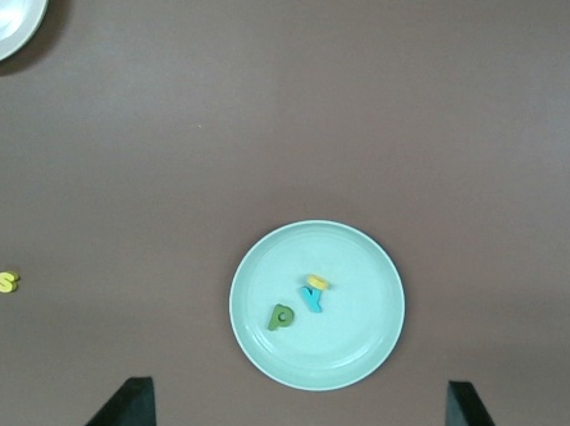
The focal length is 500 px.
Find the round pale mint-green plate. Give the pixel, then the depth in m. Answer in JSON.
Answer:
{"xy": [337, 351], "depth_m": 0.582}

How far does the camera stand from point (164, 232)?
598 millimetres

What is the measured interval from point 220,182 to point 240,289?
4.95 inches

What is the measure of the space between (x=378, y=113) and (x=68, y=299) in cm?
42.9

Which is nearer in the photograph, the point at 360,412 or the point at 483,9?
the point at 483,9

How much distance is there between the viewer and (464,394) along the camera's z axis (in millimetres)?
130

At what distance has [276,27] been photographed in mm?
558

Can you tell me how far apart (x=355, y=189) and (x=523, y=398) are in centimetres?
32.1

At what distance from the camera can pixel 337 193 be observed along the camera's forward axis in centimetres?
56.8

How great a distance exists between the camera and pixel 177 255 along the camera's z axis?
0.60m

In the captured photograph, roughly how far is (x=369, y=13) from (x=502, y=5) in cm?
14.8

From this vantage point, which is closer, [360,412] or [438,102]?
[438,102]

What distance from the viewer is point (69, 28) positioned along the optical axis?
23.12 inches

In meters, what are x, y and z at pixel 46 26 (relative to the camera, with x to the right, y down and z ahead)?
(-0.269, -0.213, 0.590)

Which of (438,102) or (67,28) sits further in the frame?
(67,28)

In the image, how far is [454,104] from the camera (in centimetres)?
54.2

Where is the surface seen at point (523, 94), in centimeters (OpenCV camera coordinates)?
(26.8, -13.4, 53.1)

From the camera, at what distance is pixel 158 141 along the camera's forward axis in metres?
0.59
